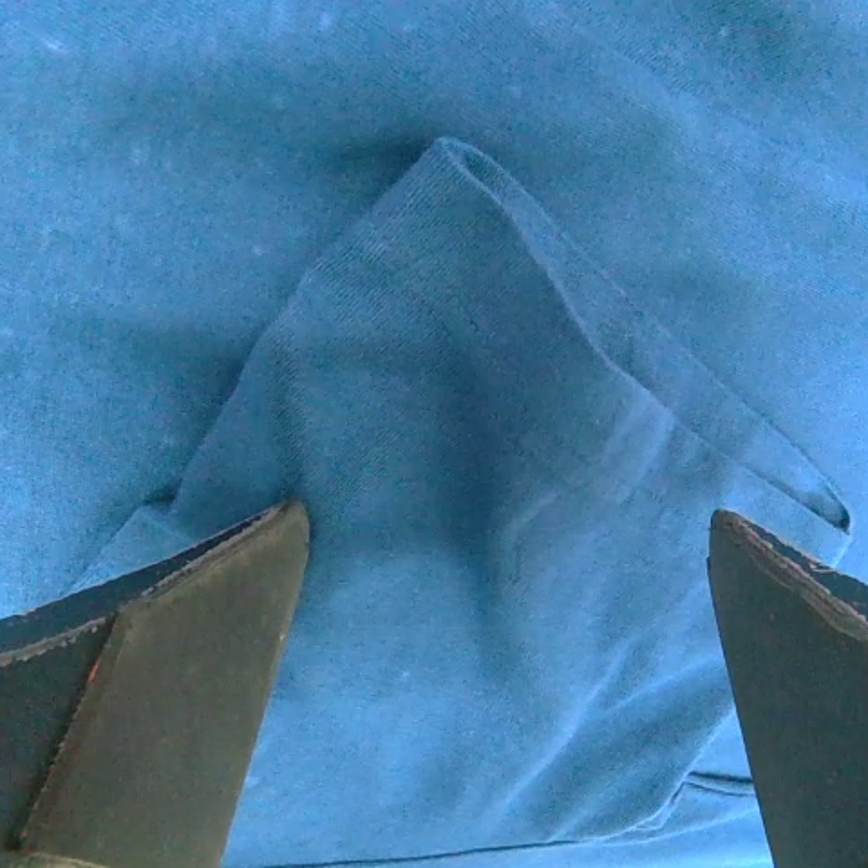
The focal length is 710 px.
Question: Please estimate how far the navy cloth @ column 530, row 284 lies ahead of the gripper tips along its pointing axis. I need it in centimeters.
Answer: Roughly 3.0cm ahead of the tips.

